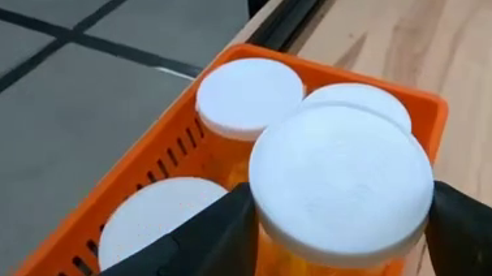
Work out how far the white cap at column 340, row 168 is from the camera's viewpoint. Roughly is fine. The white cap at column 340, row 168 has a depth from the camera of 10 cm.
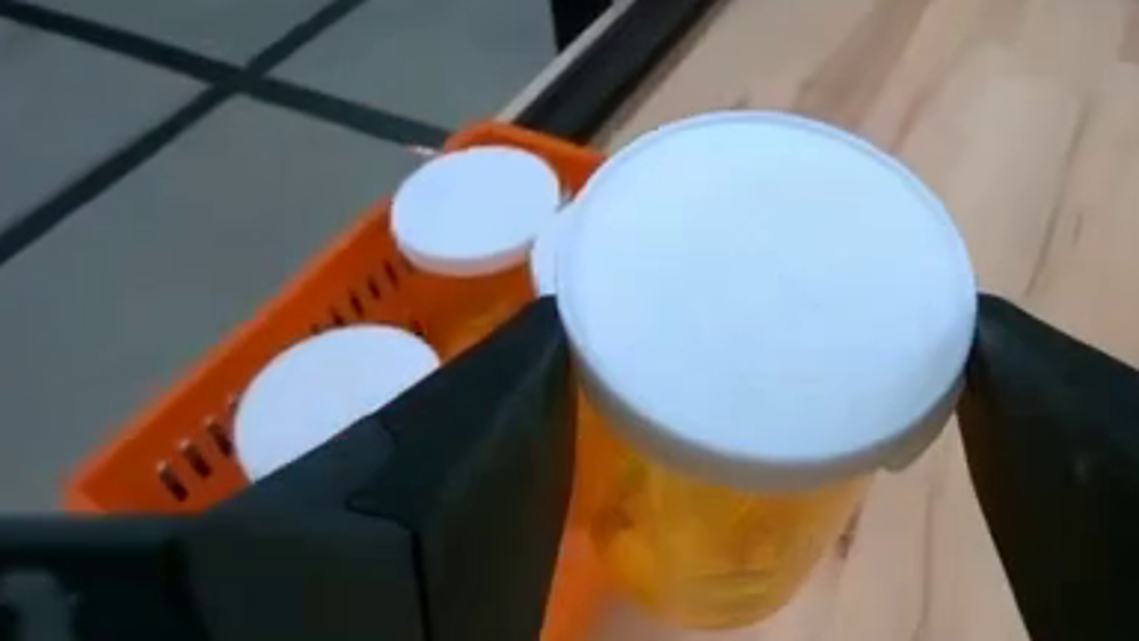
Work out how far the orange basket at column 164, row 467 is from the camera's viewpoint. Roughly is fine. The orange basket at column 164, row 467 has a depth from the camera of 22 cm.
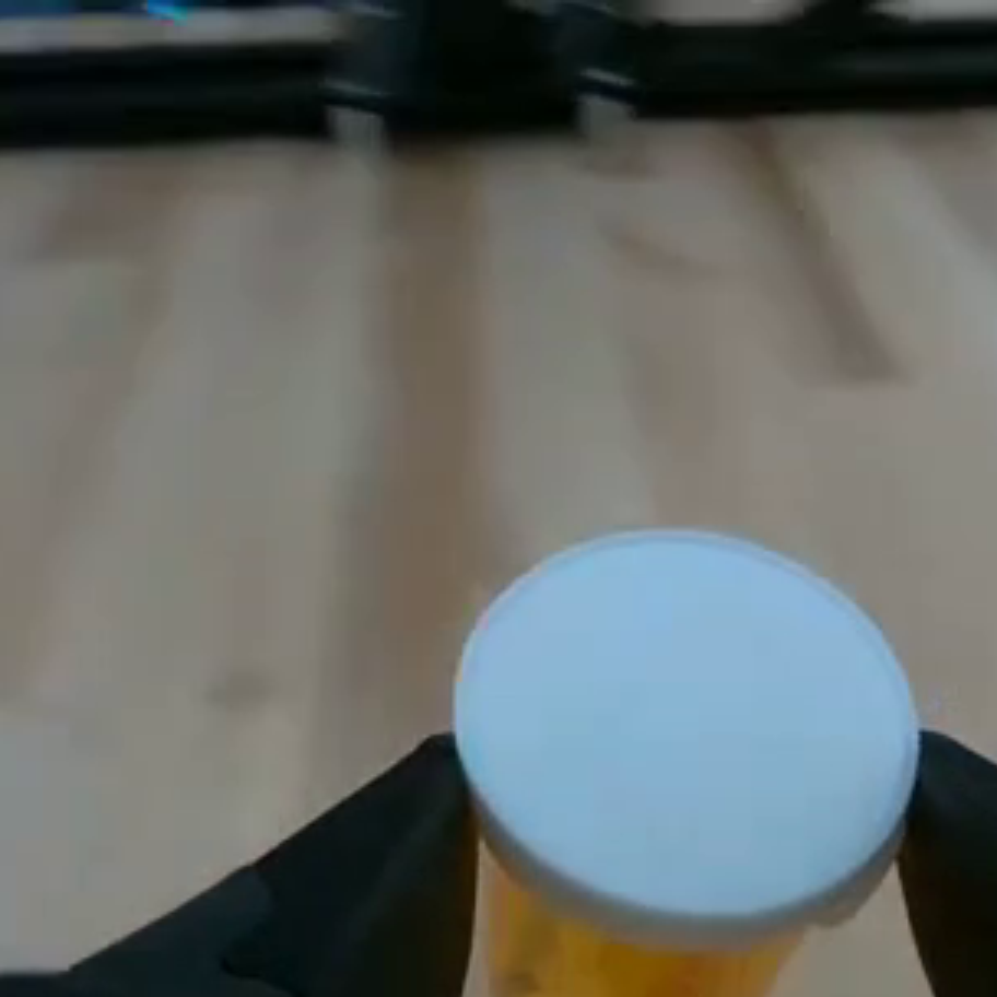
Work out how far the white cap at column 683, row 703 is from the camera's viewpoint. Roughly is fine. The white cap at column 683, row 703 has a depth from the camera of 10 cm.
